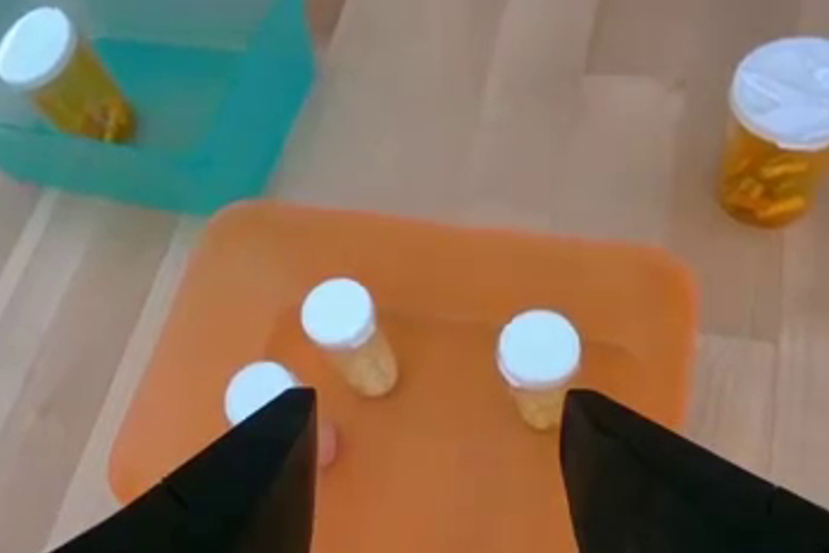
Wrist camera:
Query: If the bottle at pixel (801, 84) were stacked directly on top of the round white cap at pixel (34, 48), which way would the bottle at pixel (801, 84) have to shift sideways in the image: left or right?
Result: Left.
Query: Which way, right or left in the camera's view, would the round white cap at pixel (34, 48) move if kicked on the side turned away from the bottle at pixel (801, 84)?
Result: Right.
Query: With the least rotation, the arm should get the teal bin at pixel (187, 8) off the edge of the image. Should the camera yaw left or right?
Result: Right.
